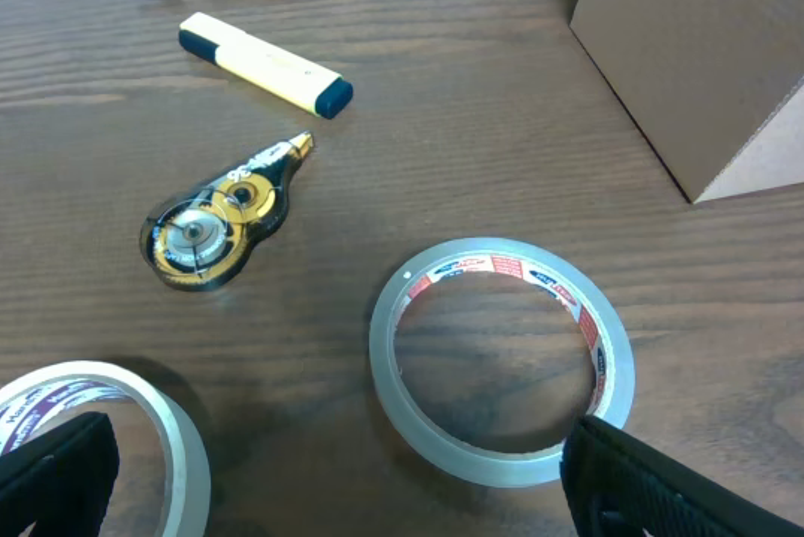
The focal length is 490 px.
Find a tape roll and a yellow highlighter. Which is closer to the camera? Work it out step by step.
Tape roll: pixel (496, 255), depth ≈ 20.0 cm
Yellow highlighter: pixel (293, 78), depth ≈ 25.8 cm
Depths: 20.0 < 25.8
Closer to the camera: tape roll
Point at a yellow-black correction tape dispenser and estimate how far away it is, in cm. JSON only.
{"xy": [203, 229], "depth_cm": 21.5}
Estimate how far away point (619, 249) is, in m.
0.206
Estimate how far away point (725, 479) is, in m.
0.160
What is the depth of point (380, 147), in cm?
24.5
